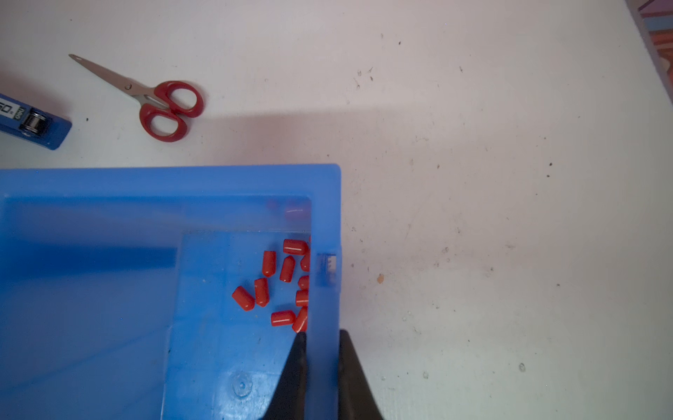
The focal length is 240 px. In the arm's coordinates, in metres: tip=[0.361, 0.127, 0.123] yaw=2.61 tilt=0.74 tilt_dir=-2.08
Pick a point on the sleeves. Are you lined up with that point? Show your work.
Sleeves: at (269, 263)
Going straight down, the gripper lands at: (326, 343)
Gap right in the picture ~ -0.051 m
Gap up in the picture ~ 0.035 m
Picture right, in the arm's axes = (cos(yaw), sin(yaw)) = (cos(2.61), sin(2.61)) = (-0.862, 0.507)
Picture up, in the arm's axes = (-sin(yaw), cos(yaw)) = (-0.507, -0.862)
Move = gap right * picture right + gap up * picture up = -0.051 * (-0.862, 0.507) + 0.035 * (-0.507, -0.862) = (0.026, -0.056) m
Target = tip + move = (0.361, 0.127) + (0.026, -0.056) = (0.387, 0.071) m
Length of the move = sqrt(0.026**2 + (-0.056)**2) = 0.062 m
Lined up (within 0.02 m)? 0.062 >= 0.02, so no
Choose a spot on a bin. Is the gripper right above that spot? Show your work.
Bin: at (146, 182)
Going straight down, the gripper lands at: (326, 343)
Gap right in the picture ~ -0.081 m
Gap up in the picture ~ 0.061 m
Picture right, in the arm's axes = (cos(yaw), sin(yaw)) = (cos(2.61), sin(2.61)) = (-0.862, 0.507)
Picture up, in the arm's axes = (-sin(yaw), cos(yaw)) = (-0.507, -0.862)
Move = gap right * picture right + gap up * picture up = -0.081 * (-0.862, 0.507) + 0.061 * (-0.507, -0.862) = (0.039, -0.094) m
Target = tip + move = (0.361, 0.127) + (0.039, -0.094) = (0.400, 0.033) m
Length of the move = sqrt(0.039**2 + (-0.094)**2) = 0.102 m
Lined up (within 0.02 m)? 0.102 >= 0.02, so no
